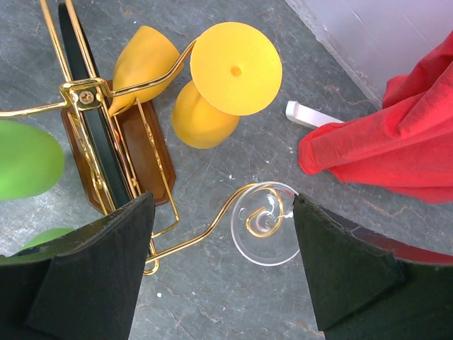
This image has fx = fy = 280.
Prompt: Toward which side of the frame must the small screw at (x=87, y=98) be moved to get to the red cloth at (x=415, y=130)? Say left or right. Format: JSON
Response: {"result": "right"}

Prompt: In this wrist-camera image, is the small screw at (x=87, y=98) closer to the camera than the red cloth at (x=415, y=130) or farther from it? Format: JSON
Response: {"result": "closer"}

